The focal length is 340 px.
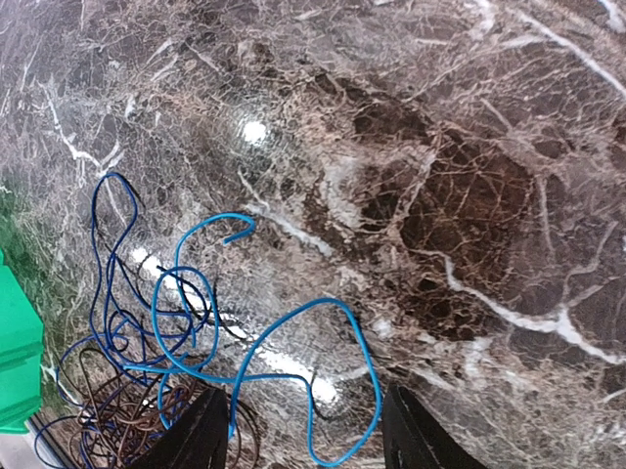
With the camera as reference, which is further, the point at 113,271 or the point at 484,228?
the point at 113,271

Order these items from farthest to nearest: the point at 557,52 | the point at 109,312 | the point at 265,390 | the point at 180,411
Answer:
the point at 109,312
the point at 180,411
the point at 265,390
the point at 557,52

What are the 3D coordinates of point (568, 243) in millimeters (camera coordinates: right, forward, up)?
(108, 108, -4)

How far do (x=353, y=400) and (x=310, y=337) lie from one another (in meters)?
0.037

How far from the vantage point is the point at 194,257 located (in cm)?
17.1

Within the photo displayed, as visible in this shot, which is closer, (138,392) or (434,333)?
(434,333)

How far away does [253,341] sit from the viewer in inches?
6.31

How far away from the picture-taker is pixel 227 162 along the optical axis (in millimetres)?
161

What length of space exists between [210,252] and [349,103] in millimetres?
99

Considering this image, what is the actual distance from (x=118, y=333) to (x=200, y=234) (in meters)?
0.104

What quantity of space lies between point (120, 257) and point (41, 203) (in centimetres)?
13.0

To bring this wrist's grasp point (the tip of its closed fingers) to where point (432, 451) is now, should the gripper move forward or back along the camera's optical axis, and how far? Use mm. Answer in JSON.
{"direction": "back", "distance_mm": 34}

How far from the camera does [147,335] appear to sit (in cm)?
18.9

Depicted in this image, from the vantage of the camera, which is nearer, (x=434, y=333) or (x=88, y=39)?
(x=434, y=333)

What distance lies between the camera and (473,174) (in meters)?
0.122

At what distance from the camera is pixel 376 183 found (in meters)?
0.136

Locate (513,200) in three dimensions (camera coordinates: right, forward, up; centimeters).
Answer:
(8.4, 11.6, 1.4)

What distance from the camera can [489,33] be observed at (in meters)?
0.113

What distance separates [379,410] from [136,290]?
0.155 meters

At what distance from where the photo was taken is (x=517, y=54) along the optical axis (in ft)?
0.360

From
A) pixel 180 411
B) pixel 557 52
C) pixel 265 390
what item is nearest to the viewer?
pixel 557 52

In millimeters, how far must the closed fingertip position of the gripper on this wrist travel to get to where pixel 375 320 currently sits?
56

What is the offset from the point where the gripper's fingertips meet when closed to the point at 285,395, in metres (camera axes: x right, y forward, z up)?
(-0.010, 0.062, -0.029)

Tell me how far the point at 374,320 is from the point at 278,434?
85 mm

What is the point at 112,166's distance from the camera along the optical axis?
19.3 cm

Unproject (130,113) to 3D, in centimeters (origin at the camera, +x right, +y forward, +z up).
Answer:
(-11.1, 18.6, 7.8)

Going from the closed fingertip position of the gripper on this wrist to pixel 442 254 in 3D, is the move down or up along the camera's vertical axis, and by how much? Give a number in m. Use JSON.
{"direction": "up", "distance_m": 0.044}
